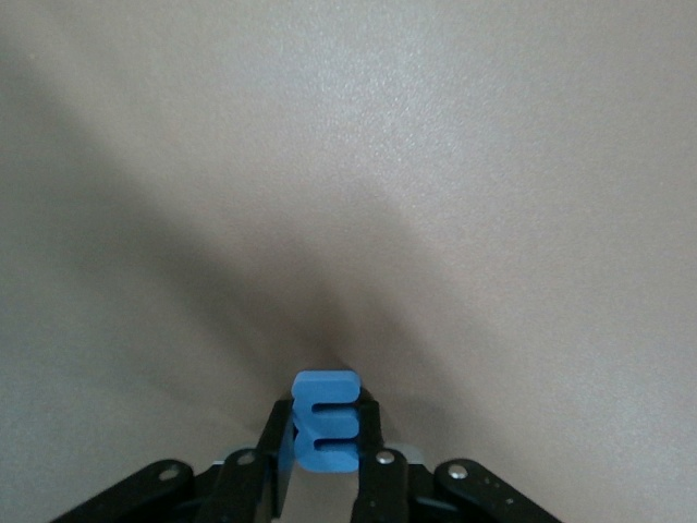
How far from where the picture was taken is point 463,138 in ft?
0.468

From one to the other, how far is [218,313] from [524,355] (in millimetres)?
113

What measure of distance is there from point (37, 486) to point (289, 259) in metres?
0.131

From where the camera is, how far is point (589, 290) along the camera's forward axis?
0.153 meters

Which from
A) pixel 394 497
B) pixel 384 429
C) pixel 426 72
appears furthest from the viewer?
pixel 384 429

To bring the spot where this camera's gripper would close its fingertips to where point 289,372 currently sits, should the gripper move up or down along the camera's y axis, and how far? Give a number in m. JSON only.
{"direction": "up", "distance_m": 0.023}

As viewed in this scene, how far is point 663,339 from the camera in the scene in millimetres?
157

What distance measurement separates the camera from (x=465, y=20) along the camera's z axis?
0.446 ft

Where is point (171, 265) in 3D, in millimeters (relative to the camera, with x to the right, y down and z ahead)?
(-63, 0, 147)

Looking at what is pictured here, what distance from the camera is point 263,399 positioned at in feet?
0.514

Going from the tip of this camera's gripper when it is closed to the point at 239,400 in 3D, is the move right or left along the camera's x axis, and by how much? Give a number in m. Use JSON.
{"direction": "left", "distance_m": 0.032}

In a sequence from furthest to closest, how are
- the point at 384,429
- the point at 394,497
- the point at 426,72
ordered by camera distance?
the point at 384,429 → the point at 426,72 → the point at 394,497

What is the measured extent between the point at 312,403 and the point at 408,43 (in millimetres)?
126

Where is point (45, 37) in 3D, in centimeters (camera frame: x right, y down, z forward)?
(-9.7, -7.3, 13.3)

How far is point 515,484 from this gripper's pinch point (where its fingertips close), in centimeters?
7.9

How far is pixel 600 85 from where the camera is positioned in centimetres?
14.1

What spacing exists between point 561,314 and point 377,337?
0.068m

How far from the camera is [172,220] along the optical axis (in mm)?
144

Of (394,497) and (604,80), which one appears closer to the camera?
(394,497)

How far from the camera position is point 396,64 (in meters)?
0.138

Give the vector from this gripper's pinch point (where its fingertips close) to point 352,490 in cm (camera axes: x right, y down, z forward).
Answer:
(1.1, 2.6, 0.1)

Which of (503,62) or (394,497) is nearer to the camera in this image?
(394,497)

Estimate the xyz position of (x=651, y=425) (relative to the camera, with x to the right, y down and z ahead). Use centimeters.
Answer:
(11.7, 6.2, 16.3)

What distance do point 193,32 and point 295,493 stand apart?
16.9cm

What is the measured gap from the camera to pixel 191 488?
11.0cm
